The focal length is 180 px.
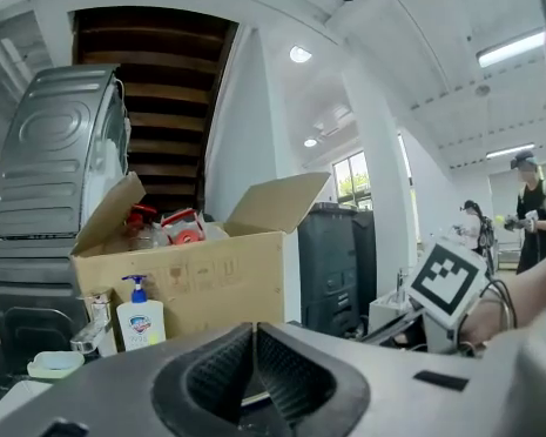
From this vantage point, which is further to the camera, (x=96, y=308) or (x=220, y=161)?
(x=220, y=161)

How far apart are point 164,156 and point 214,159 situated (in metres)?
0.573

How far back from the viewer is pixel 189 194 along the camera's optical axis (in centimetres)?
210.7

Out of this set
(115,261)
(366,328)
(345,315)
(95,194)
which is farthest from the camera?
(366,328)

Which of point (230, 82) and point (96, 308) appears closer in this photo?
point (96, 308)

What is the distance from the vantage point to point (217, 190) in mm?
1764

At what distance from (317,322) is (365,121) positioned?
1.504 m

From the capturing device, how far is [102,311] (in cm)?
21.8

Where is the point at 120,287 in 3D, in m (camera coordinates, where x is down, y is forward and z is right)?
(0.143, 0.277, -0.321)

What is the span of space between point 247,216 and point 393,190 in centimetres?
102.5

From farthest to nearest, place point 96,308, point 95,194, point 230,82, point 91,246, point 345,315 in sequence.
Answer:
point 230,82 > point 345,315 > point 95,194 > point 91,246 > point 96,308

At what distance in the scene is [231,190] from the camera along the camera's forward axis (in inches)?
53.93

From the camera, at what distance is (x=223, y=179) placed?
1572 millimetres

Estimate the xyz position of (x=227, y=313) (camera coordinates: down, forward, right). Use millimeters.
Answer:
(236, 394, -111)

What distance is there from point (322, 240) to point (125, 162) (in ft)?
4.189

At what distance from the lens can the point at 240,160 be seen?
122.0cm

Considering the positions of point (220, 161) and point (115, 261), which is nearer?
point (115, 261)

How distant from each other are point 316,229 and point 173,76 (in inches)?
66.90

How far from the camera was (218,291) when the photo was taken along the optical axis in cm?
38.4

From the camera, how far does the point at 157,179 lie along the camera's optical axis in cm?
186.5

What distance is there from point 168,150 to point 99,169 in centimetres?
122.7

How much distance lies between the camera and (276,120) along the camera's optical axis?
87.0 cm

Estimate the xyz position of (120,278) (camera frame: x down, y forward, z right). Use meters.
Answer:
(0.124, 0.278, -0.319)
